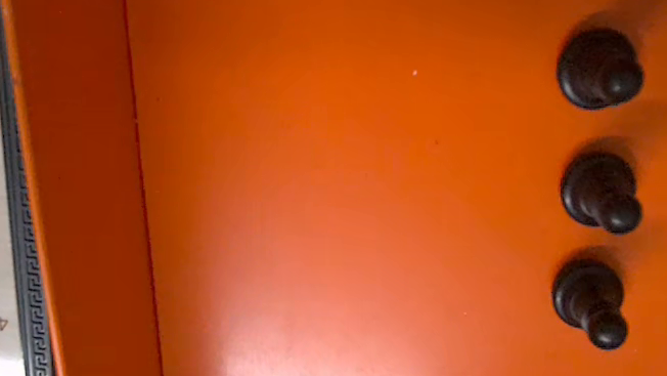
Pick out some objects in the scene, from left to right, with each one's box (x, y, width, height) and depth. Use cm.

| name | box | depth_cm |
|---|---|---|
| black chess piece | [552, 259, 76, 91] | 15.7 |
| black chess piece | [558, 28, 85, 82] | 14.0 |
| black chess piece | [562, 151, 80, 84] | 14.8 |

